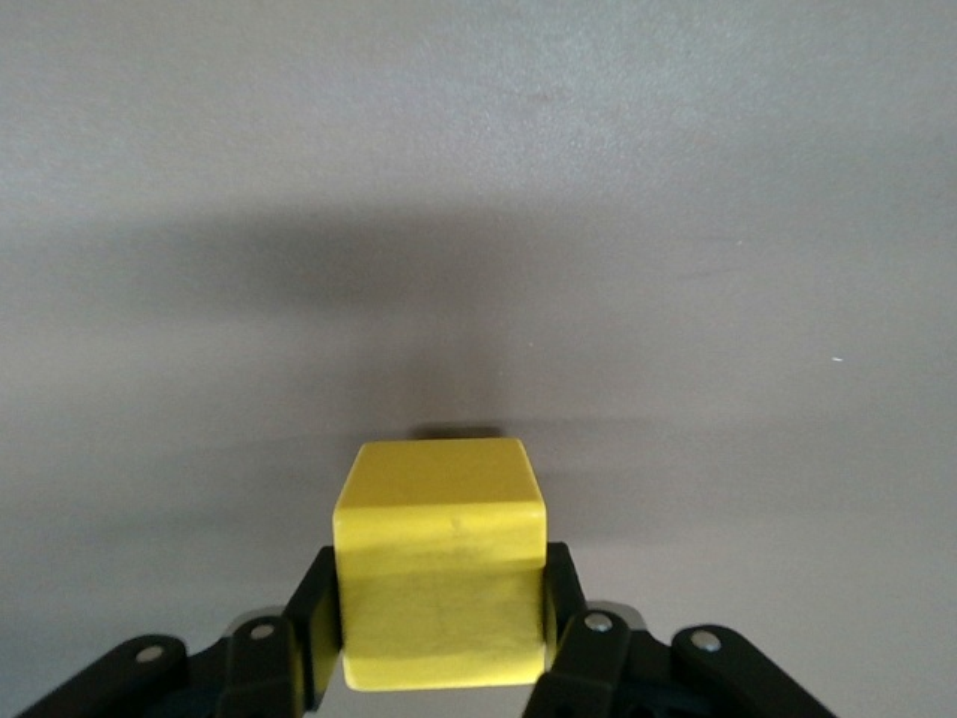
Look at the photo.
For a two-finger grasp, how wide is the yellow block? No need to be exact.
49 mm
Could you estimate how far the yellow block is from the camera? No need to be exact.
134 mm from the camera.
